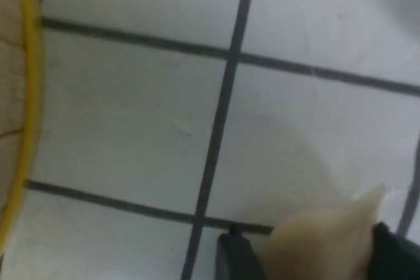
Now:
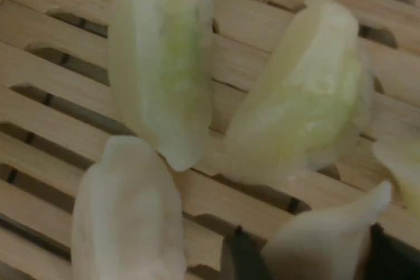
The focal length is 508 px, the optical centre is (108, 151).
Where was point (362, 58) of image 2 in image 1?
out of view
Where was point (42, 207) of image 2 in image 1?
out of view
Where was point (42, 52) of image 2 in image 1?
out of view
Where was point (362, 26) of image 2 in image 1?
out of view
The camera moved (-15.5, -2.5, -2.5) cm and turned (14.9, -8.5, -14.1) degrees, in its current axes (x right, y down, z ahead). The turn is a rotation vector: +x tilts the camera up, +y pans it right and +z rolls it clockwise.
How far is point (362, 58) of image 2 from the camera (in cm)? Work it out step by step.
In image 1: out of view, so can't triangulate
Estimated depth ≈ 14.2 cm
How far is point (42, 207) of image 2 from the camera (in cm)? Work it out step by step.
In image 1: out of view, so can't triangulate
Estimated depth ≈ 16.2 cm
